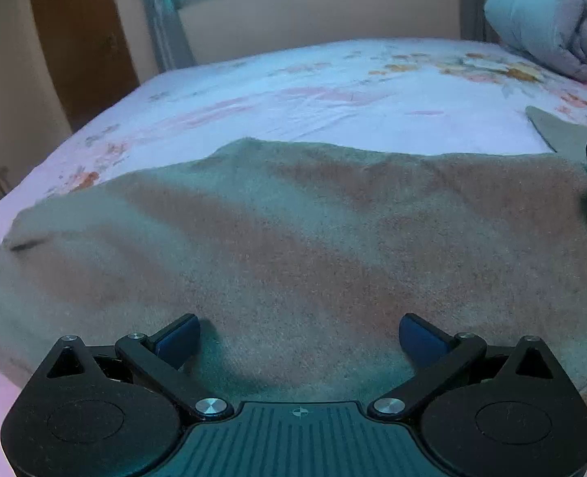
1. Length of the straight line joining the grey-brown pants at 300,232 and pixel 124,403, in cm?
approx. 13.7cm
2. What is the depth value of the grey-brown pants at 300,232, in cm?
approx. 17.8cm
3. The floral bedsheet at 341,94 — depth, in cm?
approx. 39.4cm
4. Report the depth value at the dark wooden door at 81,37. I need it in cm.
approx. 128.9cm
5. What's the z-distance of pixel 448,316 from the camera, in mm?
approx. 123mm
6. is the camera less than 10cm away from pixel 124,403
yep
